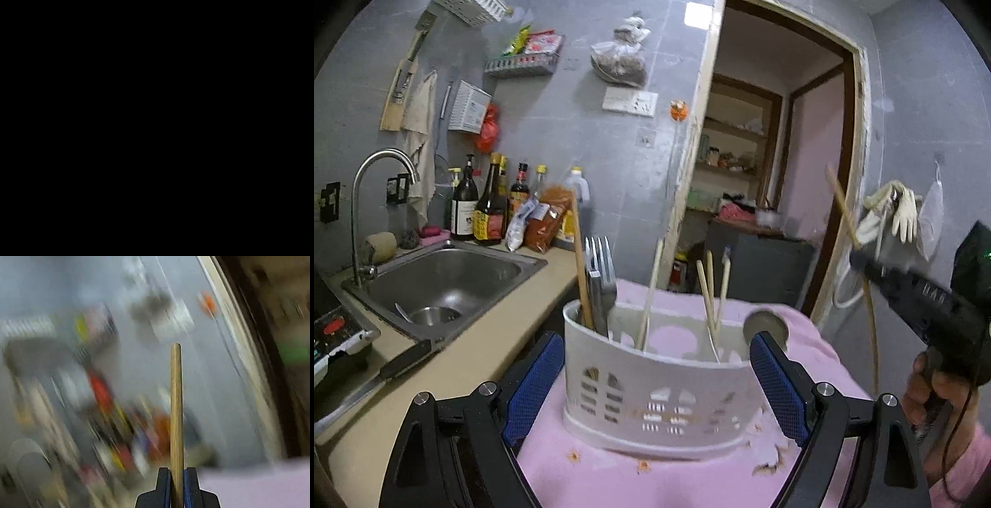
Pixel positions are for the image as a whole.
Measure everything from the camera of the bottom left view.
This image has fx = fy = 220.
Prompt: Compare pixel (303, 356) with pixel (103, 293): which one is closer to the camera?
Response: Pixel (103, 293) is the nearer one.

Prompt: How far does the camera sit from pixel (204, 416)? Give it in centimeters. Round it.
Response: Its depth is about 84 centimeters.

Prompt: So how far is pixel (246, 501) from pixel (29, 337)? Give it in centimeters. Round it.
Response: Around 101 centimeters.

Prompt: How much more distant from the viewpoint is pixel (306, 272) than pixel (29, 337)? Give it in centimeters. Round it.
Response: Just about 60 centimeters.

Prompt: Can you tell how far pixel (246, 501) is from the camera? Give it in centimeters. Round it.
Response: Roughly 35 centimeters.

